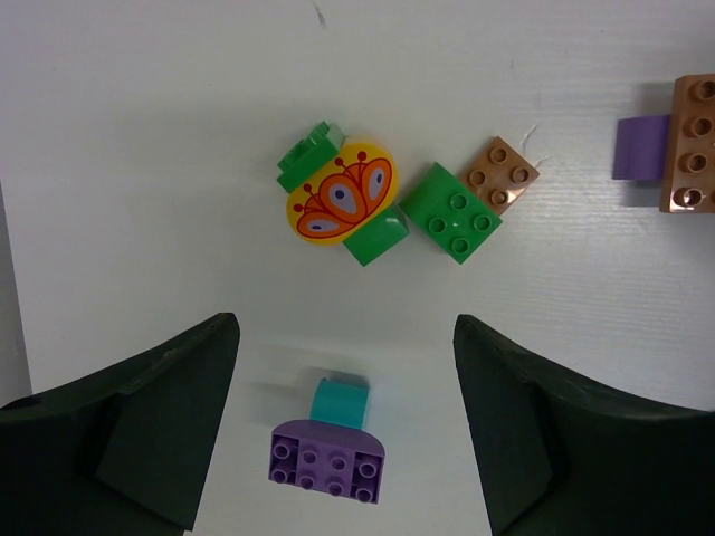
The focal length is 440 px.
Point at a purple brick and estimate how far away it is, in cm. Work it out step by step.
Location: (327, 460)
Endpoints: (270, 445), (383, 470)
Size in the image = √((383 - 270)² + (470 - 445)²) = 116 px
True size ≈ 6.2 cm
Distance from the camera = focal length × true size / size in the image = 440 × 6.2 / 116 = 23.5 cm
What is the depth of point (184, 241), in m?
0.289
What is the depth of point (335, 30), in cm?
24.5
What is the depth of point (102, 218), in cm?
29.6
